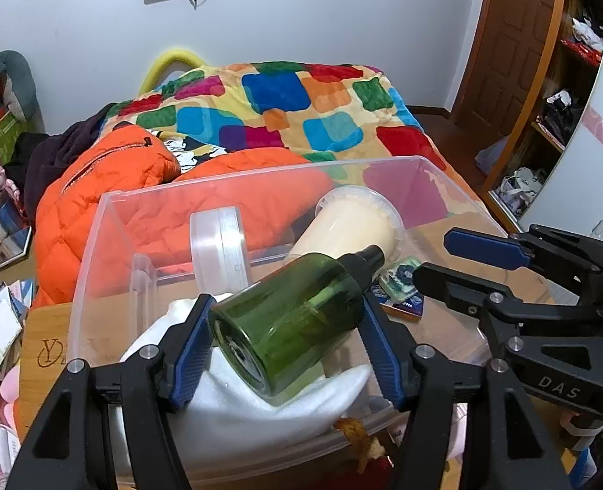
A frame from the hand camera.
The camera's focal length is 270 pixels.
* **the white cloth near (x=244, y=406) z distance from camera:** 0.08 m.
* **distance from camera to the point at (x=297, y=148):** 0.55 m.
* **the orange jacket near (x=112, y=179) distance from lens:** 0.23 m.
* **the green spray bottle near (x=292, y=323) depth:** 0.09 m.
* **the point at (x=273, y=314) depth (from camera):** 0.09 m.
